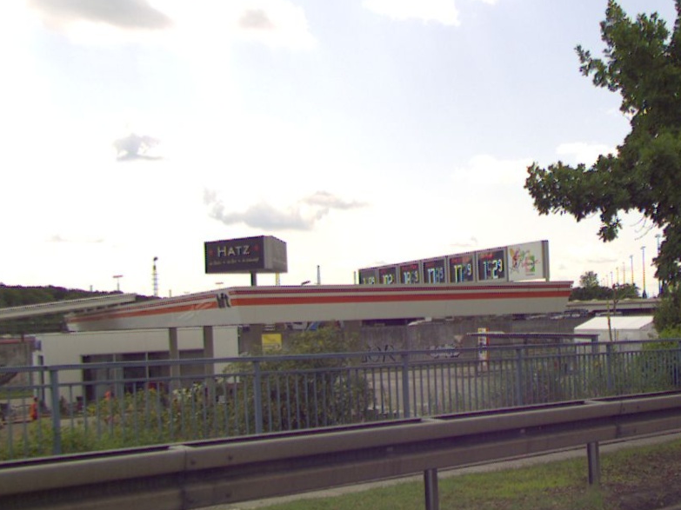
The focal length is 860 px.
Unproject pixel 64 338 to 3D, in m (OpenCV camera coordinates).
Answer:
(-15.70, 4.69, 50.57)

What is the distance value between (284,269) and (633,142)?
24.6 meters

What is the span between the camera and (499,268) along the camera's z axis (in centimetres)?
2512

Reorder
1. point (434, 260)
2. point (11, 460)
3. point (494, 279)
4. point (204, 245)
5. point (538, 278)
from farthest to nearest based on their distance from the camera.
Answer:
point (204, 245) > point (434, 260) > point (494, 279) > point (538, 278) > point (11, 460)

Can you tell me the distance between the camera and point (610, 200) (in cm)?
931

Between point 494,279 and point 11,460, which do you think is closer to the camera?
point 11,460

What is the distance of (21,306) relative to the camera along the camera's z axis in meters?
32.9

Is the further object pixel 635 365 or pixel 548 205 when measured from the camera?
pixel 635 365

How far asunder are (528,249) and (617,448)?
14.9m

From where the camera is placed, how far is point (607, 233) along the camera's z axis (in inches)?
354

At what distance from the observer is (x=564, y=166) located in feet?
29.9

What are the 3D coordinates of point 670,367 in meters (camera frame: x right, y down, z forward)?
(5.75, 1.87, 14.55)

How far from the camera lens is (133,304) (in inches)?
1170

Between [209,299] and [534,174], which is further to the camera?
[209,299]

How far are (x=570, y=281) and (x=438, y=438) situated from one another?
59.9 feet

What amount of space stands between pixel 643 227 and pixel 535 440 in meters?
4.26

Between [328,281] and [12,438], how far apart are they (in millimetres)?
12209

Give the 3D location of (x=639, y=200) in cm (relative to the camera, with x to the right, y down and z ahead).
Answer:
(331, -58, 939)

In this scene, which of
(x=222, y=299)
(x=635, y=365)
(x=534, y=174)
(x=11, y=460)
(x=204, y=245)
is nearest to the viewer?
(x=11, y=460)

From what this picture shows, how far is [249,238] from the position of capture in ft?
104

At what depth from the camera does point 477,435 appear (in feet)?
19.3

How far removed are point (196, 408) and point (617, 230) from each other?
15.7 feet

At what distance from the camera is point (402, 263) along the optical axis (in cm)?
3069
